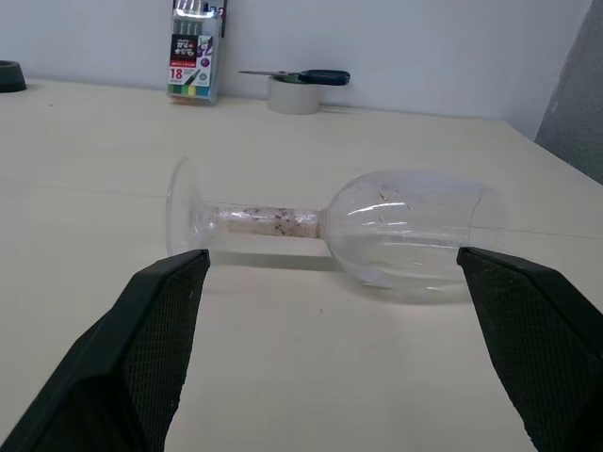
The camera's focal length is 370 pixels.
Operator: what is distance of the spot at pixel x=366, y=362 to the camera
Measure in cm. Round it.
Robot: Roughly 19 cm from the viewpoint.
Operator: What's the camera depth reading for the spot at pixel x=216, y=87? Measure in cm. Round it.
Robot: 60 cm, roughly.
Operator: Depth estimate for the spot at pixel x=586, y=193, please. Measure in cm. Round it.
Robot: That's 42 cm.
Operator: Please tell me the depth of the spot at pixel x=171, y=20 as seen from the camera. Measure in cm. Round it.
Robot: Roughly 63 cm.
